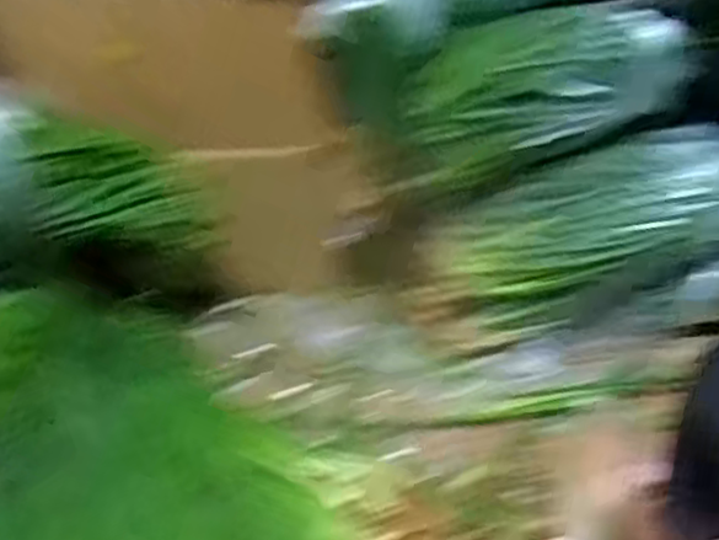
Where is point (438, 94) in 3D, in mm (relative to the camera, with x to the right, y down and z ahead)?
(83, -181, 940)

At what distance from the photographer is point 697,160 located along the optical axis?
2.931 ft

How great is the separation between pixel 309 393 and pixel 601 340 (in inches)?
14.04

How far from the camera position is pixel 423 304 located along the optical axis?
3.360 ft

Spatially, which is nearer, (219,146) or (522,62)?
(522,62)

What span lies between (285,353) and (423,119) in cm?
36.0

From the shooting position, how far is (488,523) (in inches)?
35.43

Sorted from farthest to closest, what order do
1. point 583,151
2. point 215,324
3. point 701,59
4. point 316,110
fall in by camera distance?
point 215,324 → point 316,110 → point 583,151 → point 701,59

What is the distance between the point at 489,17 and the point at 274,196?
0.350m

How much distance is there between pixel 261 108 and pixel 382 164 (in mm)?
160

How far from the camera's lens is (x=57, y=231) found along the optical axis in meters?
0.959

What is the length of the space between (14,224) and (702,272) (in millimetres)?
721

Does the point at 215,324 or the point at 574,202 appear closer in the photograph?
the point at 574,202

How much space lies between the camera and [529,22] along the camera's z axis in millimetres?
902

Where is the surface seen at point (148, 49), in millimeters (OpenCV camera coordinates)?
(-221, -232, 1005)

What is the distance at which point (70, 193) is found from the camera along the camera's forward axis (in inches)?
37.24

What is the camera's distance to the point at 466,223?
1.002 metres

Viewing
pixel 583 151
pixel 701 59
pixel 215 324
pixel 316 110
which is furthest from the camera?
pixel 215 324

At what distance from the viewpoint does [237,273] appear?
1.193 meters

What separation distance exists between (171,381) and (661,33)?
0.664m

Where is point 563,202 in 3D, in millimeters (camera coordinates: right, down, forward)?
(217, -72, 941)

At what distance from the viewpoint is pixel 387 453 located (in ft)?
3.240

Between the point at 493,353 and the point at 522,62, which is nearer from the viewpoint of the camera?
the point at 522,62
